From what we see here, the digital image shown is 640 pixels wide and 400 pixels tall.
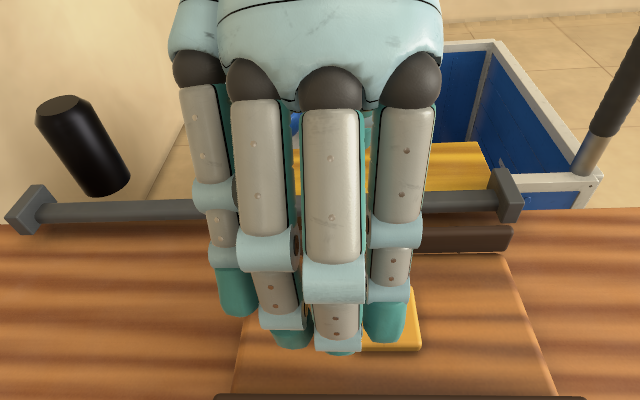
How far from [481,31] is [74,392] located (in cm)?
302.6

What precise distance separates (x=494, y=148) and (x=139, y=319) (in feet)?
3.081

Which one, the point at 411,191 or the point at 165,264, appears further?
the point at 165,264

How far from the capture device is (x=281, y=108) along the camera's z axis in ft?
0.385

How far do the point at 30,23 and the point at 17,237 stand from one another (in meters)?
0.976

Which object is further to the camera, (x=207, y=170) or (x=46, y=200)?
(x=46, y=200)

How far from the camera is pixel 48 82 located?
1.135 metres

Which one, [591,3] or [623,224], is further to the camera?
[591,3]

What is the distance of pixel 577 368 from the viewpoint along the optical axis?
289 millimetres

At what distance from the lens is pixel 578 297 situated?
330 millimetres

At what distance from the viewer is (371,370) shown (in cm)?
25.8

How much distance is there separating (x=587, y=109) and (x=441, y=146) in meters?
1.910

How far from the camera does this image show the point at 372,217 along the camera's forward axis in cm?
13.7

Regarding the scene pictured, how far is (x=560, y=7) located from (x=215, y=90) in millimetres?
3400

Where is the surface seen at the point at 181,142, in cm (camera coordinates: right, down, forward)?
(-72.4, -30.1, 195.0)

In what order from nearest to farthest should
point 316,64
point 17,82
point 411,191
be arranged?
point 316,64 < point 411,191 < point 17,82

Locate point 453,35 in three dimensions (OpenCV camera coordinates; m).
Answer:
(0.944, -1.164, 2.638)

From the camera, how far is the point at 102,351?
327 millimetres

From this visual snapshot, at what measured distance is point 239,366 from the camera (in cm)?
26.7

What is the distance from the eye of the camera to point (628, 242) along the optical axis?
1.204 ft

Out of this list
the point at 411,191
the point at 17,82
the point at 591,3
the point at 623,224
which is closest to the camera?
the point at 411,191

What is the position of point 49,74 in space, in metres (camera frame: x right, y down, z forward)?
(-0.826, -0.383, 1.140)

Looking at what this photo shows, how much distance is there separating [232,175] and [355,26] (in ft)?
0.210
